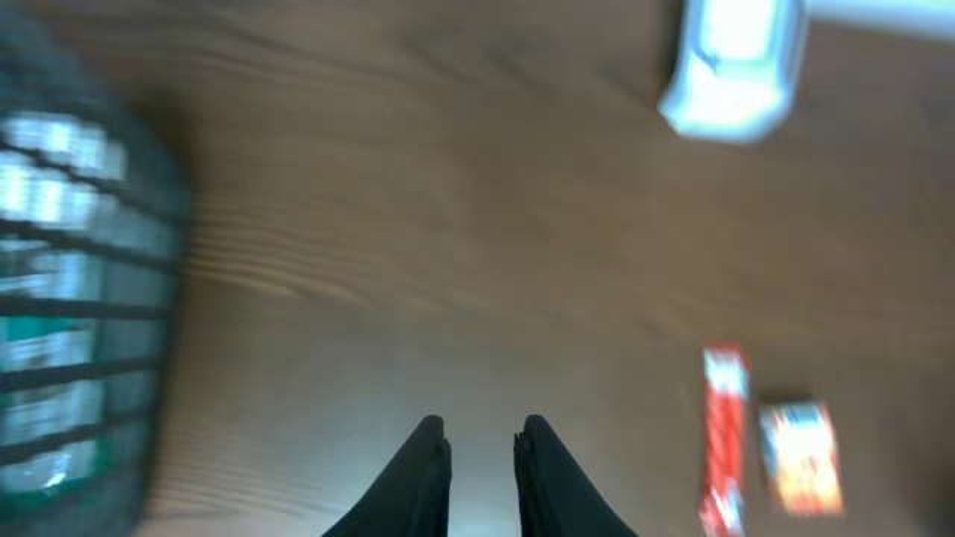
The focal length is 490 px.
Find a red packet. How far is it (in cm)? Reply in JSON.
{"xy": [724, 360], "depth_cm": 44.1}
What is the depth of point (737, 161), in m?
0.47
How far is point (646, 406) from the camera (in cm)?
43.2
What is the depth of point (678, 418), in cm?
43.2
